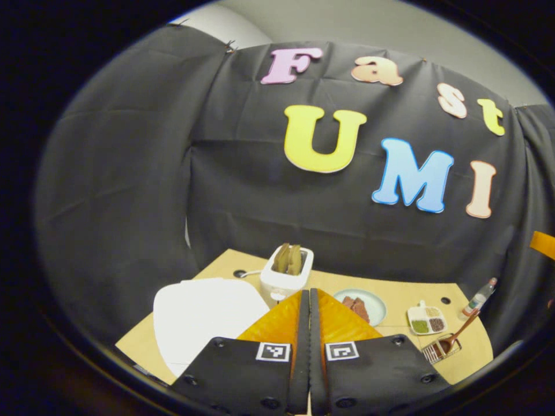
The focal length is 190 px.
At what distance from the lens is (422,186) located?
537mm

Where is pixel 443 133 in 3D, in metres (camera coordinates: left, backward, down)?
(-0.636, -0.451, -0.349)

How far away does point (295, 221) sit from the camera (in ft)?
2.38

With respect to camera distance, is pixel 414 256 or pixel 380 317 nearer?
pixel 380 317

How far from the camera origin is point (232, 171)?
74.2 cm

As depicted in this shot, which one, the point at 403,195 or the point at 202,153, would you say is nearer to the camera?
the point at 403,195

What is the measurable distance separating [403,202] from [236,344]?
0.73 meters

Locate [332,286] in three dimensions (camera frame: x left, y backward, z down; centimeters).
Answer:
(-20.4, -63.9, 34.9)

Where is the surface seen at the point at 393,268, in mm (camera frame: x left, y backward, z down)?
(-510, -668, 312)

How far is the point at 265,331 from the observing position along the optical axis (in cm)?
7.8

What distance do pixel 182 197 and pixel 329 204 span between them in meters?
0.68

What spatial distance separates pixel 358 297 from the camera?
556 millimetres

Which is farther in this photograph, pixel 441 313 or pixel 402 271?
pixel 402 271

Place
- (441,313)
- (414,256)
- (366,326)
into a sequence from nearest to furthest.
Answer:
(366,326) → (441,313) → (414,256)

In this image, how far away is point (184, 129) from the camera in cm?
67.9

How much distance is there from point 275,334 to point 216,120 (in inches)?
33.23

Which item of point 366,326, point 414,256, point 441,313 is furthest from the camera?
point 414,256

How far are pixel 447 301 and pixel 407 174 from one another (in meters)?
0.66

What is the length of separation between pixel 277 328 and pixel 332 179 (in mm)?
625

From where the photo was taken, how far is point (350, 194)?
63.7cm

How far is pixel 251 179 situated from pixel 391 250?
673mm

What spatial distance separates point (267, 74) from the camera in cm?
58.7

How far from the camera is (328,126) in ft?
1.96
